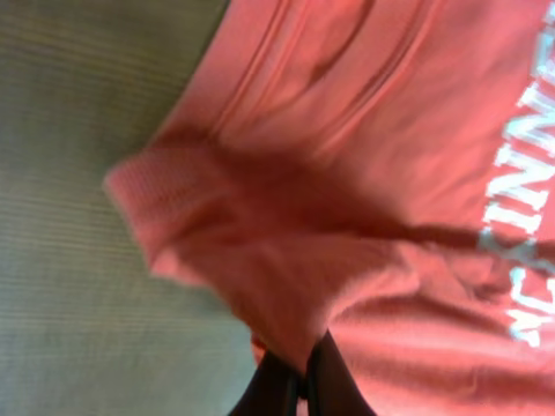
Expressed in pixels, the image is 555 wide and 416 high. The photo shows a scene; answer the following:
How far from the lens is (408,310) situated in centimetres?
17.3

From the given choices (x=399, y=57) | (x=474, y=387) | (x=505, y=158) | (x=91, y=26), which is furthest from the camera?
(x=474, y=387)

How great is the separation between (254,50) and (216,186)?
47mm

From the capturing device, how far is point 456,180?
16.4cm

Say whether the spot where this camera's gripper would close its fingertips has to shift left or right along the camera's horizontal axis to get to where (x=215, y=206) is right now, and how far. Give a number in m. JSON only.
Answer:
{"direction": "left", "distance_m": 0.027}

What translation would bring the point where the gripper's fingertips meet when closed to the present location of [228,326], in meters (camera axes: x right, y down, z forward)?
(-0.026, 0.014, 0.058)

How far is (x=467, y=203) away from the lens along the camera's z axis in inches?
6.67

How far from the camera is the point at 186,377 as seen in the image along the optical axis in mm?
154

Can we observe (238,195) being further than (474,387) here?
No

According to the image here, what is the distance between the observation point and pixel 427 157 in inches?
6.12

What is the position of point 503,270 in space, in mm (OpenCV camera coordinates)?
(118, 33, 186)

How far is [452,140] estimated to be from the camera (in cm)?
15.7

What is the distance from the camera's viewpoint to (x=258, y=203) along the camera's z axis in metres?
0.138

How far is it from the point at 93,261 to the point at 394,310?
127 mm

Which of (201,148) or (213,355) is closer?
(201,148)

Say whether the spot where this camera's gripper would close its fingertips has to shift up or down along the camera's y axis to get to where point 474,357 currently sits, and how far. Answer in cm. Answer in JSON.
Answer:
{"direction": "down", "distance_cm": 4.9}

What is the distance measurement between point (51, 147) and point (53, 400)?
92 mm

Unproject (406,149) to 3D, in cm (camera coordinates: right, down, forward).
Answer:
(5.3, -2.4, 15.2)

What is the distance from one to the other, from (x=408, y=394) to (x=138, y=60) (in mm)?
195

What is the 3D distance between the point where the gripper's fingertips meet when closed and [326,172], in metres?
0.072

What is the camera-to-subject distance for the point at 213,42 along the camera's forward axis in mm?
122

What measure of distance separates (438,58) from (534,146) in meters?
0.072

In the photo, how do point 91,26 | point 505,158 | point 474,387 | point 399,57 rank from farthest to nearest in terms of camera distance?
1. point 474,387
2. point 505,158
3. point 399,57
4. point 91,26

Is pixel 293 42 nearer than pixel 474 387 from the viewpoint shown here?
Yes

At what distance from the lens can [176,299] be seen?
0.470 feet

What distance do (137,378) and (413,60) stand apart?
0.162 m

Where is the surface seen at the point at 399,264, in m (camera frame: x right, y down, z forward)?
(0.053, 0.024, 0.158)
